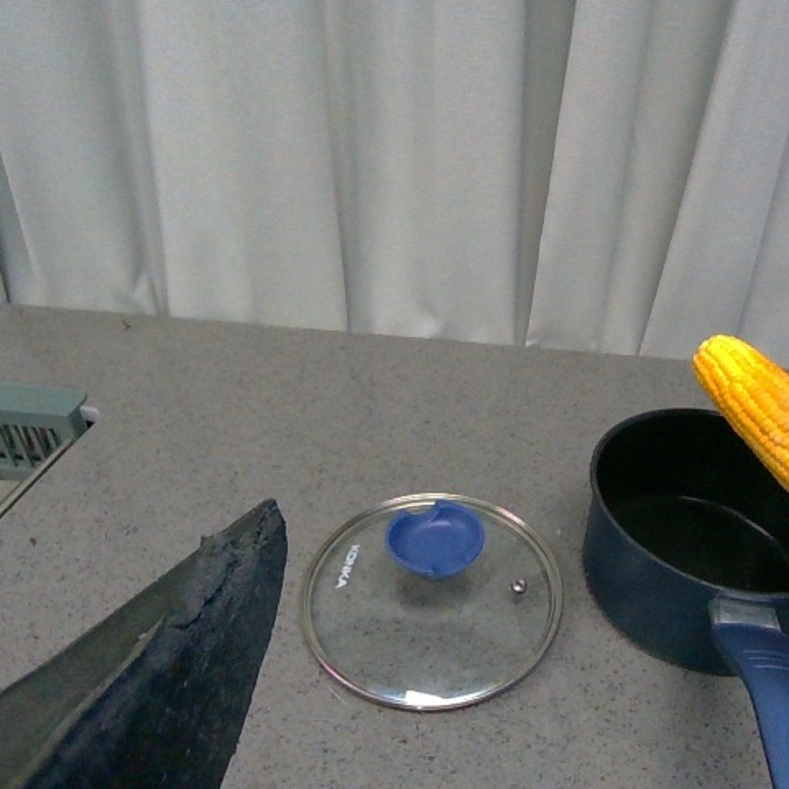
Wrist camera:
What's the distance between the gripper's fingertips and the corn at (775,411)?
Roughly 297 mm.
